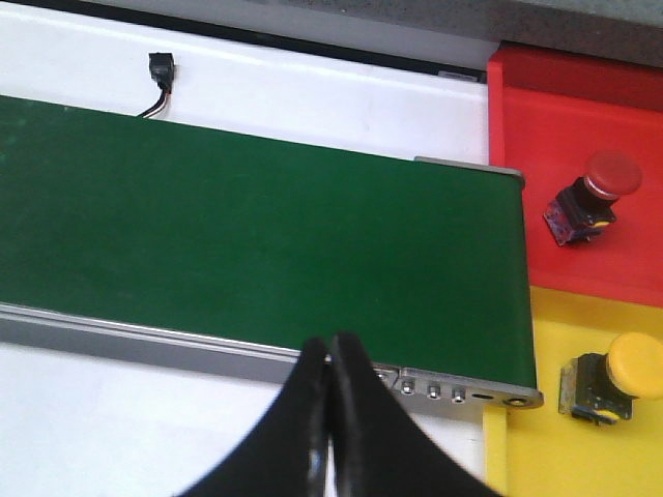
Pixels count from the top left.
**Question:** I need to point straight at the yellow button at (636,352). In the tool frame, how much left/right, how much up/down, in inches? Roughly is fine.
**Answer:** It's 7 in to the right and 4 in down in the gripper's frame.

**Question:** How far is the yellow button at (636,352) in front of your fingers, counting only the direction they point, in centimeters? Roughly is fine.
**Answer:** I'd say 15 cm.

